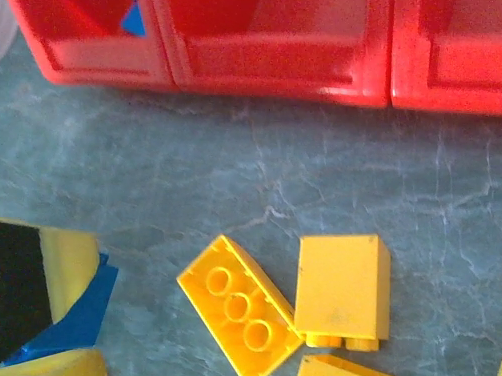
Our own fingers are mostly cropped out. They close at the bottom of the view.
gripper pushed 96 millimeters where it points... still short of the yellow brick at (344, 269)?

No.

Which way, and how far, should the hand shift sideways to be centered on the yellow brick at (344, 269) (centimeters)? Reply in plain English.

With respect to the gripper tips, the lateral displacement of the yellow brick at (344, 269) is 1.6 centimeters to the right.

